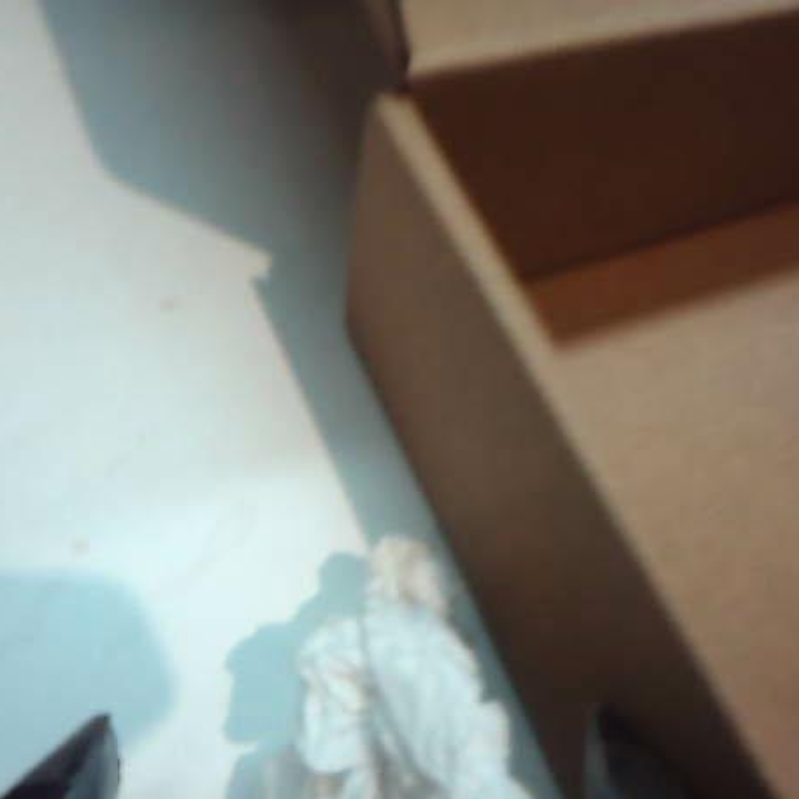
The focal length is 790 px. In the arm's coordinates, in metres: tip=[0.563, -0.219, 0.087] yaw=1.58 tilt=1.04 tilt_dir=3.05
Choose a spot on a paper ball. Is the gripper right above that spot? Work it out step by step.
Paper ball: at (397, 740)
Going straight down, the gripper lands at: (349, 742)
Error right in the image ≈ 0.005 m
Error up in the image ≈ 0.000 m
Image right, in the arm's axes = (cos(yaw), sin(yaw)) = (cos(1.58), sin(1.58)) = (-0.009, 1.000)
Image up, in the arm's axes = (-sin(yaw), cos(yaw)) = (-1.000, -0.009)
Move = error right × image right + error up × image up = 0.005 × (-0.009, 1.000) + 0.000 × (-1.000, -0.009) = (0.000, 0.005) m
Goal = tip + move = (0.563, -0.219) + (0.000, 0.005) = (0.563, -0.214) m
Length of the move = √(0.000² + 0.005²) = 0.005 m
Lined up (within 0.02 m)? 0.005 < 0.02, so yes
